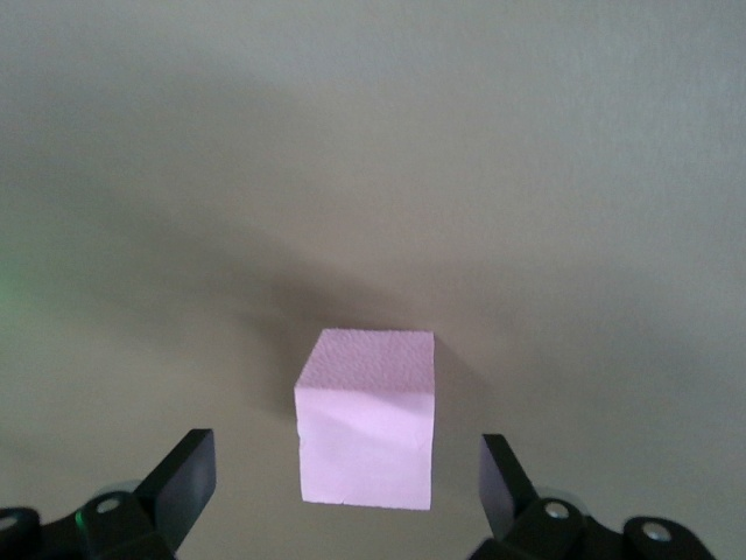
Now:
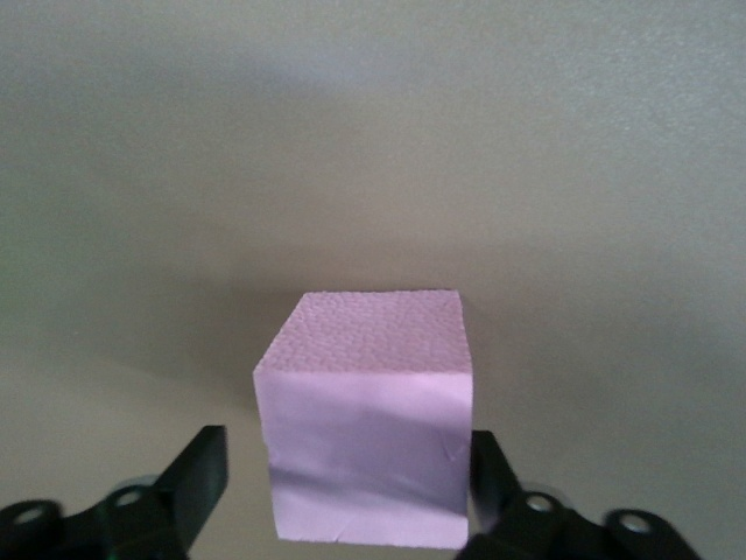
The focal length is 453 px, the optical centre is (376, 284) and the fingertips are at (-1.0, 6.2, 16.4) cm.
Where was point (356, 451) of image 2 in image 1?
[358, 443]
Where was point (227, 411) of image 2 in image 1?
[275, 413]
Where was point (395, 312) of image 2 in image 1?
[388, 347]
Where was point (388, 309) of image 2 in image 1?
[383, 345]
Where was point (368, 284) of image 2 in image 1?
[370, 322]
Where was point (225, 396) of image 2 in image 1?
[275, 403]
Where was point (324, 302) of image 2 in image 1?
[338, 338]
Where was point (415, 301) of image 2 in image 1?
[402, 340]
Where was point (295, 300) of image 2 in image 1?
[317, 333]
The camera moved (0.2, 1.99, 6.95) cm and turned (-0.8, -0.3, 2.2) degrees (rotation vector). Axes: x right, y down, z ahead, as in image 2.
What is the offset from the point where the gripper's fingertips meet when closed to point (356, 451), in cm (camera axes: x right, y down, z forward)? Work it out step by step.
In image 1: (358, 443)
Lens distortion: small, but there's too little parallax to triangulate reliably
Estimated depth ≈ 12.4 cm
Right of the camera = (x − centre x) × depth ÷ focal length = (356 − 376) × 12.4 ÷ 453 = -0.5 cm
Down from the camera = (y − centre y) × depth ÷ focal length = (451 − 284) × 12.4 ÷ 453 = 4.6 cm
Offset = (right, down, depth) − fingertips = (-0.5, 4.6, 12.4) − (-1.0, 6.2, 16.4) = (0.5, -1.6, -4.0) cm
Would closing now pinch that exact spot? no
